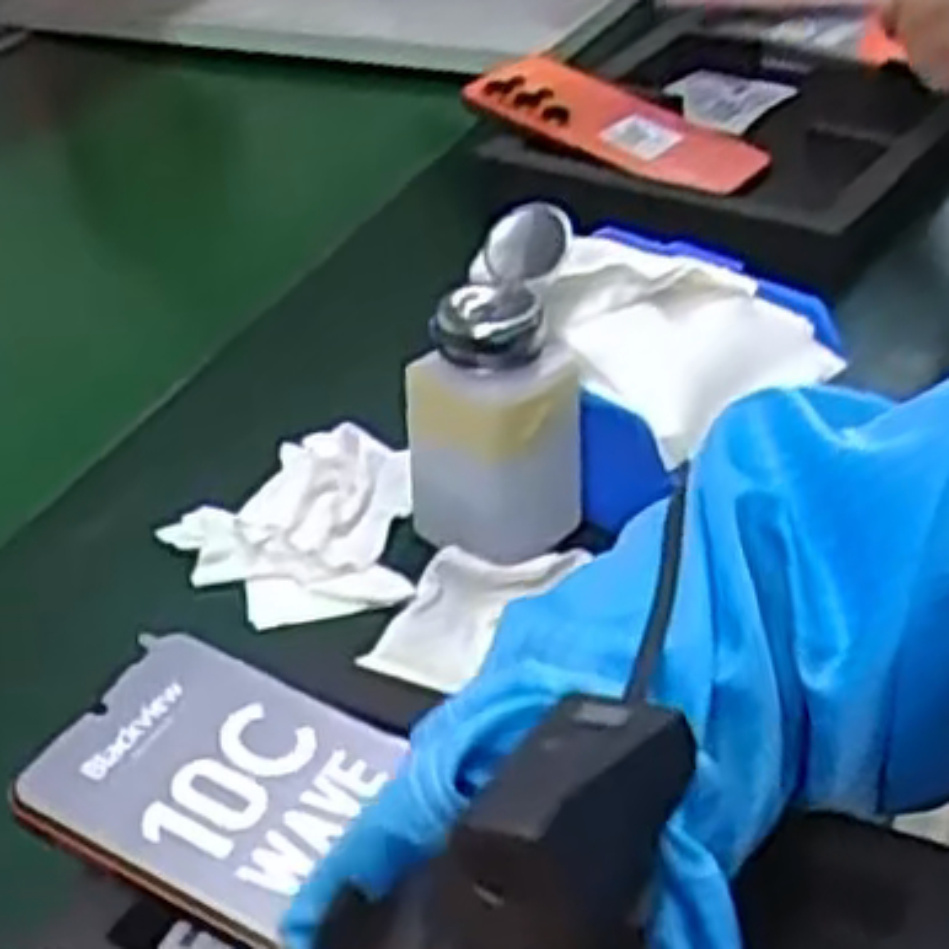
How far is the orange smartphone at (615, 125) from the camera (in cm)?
89.9
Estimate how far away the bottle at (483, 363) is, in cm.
60.7
